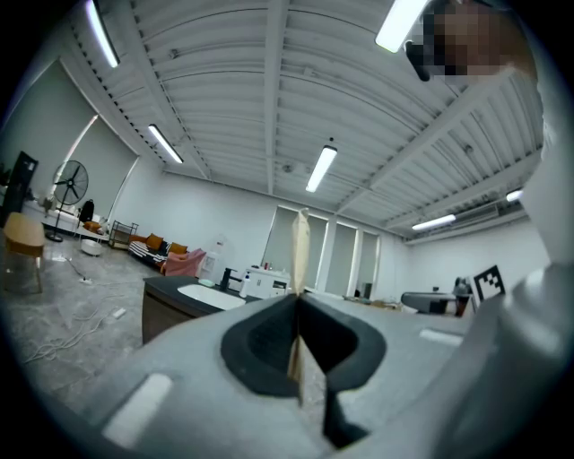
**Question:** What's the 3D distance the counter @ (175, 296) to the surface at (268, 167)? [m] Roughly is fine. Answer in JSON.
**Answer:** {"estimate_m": 2.4}

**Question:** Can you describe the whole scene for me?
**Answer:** This is a fisheye view of a large white room with a ribbed ceiling, long bright lights and tall windows with grey shades. Dark gripper jaws hold a thin, pale tan object upright over a grey surface in the foreground. Behind them are a dark-topped counter, some seating with cushions, a chair and a fan, and a person with a blurred-out face leans in at the upper right.

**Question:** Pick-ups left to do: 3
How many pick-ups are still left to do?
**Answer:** 3 pick-ups

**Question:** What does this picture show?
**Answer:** A gripper with dark jaws holds a thin, pale tan object upright in a bright, white-walled room with furniture in the background.

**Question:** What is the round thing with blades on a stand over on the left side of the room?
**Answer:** A standing fan

